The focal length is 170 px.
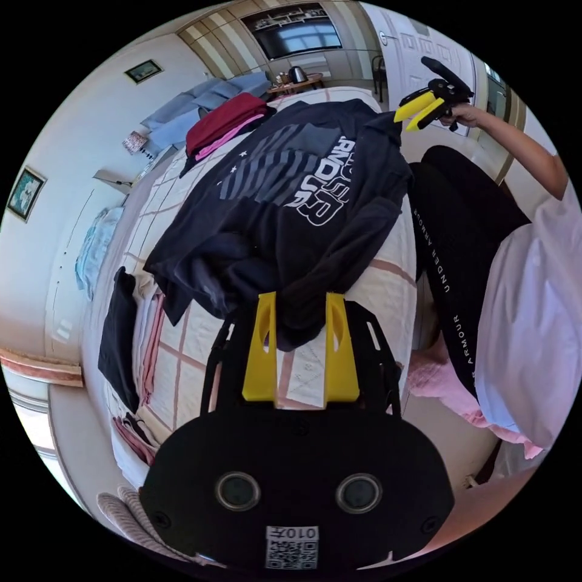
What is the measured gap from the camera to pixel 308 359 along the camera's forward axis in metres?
0.180

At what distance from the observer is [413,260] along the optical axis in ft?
0.695

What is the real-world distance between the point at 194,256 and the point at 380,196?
28.5 cm

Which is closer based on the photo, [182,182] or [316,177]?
[316,177]

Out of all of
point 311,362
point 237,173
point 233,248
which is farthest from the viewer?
point 237,173

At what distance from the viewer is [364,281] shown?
0.187 metres

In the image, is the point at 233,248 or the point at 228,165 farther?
the point at 228,165

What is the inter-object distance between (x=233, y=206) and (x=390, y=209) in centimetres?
26.1

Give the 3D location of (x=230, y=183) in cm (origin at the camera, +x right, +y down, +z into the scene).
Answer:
(-12.4, -22.7, 28.1)

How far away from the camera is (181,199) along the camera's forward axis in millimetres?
387

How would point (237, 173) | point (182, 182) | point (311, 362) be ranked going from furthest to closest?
1. point (182, 182)
2. point (237, 173)
3. point (311, 362)

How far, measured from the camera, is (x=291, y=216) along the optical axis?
0.737 feet

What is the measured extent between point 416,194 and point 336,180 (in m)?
0.205

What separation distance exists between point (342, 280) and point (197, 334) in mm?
225

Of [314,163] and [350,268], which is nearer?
[350,268]

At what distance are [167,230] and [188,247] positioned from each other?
0.115 m

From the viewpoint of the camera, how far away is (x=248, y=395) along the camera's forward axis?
6.2 cm

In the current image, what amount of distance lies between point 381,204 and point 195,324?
0.332 metres

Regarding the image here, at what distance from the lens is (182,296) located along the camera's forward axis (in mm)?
263

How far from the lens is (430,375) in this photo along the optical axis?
316 millimetres

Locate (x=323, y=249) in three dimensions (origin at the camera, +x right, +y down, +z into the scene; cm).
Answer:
(3.8, -6.0, 20.5)

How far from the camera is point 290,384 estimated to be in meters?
0.180

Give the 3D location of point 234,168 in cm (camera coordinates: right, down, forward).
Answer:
(-13.0, -28.7, 30.1)
